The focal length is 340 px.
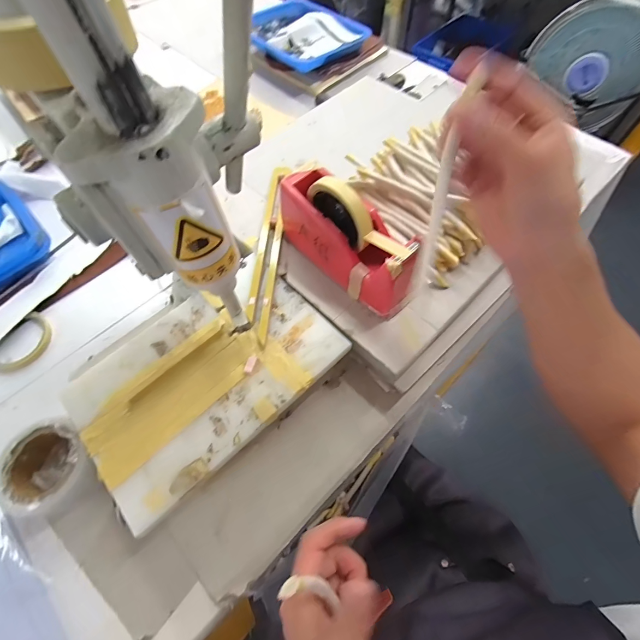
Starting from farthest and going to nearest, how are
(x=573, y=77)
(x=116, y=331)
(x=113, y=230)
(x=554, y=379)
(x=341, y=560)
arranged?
(x=573, y=77) → (x=116, y=331) → (x=554, y=379) → (x=341, y=560) → (x=113, y=230)

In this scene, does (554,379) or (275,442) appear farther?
(275,442)

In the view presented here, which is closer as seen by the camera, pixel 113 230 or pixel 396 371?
pixel 113 230

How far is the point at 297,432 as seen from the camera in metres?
0.437

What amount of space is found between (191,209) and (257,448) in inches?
12.16

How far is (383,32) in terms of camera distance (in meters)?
1.720

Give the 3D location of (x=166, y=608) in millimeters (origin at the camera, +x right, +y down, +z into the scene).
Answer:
(-159, 298, 352)

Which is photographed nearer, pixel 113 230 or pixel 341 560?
pixel 113 230

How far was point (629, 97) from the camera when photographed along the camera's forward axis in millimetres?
1215

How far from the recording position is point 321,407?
45.0cm

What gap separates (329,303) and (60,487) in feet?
1.187

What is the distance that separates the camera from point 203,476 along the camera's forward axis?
355 mm

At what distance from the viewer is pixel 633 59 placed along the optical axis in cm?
111.5

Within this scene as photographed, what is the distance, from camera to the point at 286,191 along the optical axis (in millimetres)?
421

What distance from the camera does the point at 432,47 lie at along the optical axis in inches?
67.49

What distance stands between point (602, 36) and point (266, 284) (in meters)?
1.477

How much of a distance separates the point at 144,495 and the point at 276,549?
15.3 centimetres

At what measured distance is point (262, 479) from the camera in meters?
0.409

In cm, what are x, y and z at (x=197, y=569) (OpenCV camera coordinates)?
(-13.2, 26.8, 36.7)

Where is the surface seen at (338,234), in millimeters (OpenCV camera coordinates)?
(22, -100, 397)

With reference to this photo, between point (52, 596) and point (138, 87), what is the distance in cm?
48.8

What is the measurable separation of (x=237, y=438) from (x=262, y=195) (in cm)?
36.6

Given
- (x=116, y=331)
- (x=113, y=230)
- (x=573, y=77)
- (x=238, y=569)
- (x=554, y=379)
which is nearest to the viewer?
(x=113, y=230)
